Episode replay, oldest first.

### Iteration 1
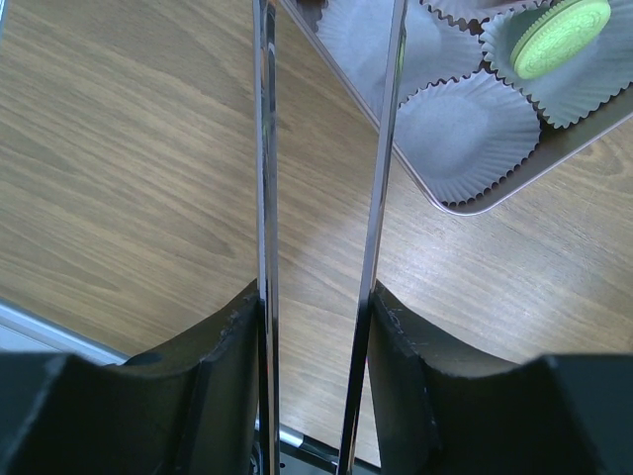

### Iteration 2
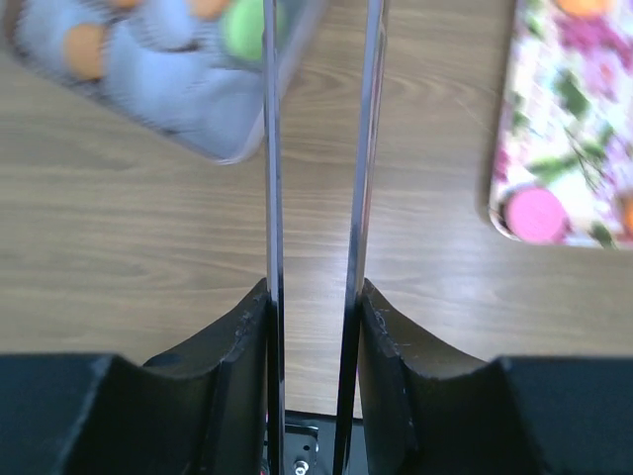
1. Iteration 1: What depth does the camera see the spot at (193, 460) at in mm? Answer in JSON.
{"estimate_mm": 69}
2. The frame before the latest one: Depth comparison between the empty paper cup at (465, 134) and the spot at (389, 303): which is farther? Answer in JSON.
{"estimate": "empty paper cup at (465, 134)"}
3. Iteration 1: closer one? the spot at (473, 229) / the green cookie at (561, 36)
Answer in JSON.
{"estimate": "green cookie at (561, 36)"}
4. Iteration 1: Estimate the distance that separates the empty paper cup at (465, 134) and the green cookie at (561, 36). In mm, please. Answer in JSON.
{"estimate_mm": 61}
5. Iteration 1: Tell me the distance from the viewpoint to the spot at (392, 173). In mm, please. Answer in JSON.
{"estimate_mm": 239}
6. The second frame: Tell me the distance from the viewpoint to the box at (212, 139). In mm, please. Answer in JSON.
{"estimate_mm": 306}
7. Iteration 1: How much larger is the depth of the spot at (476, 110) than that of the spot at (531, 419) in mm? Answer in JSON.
{"estimate_mm": 172}
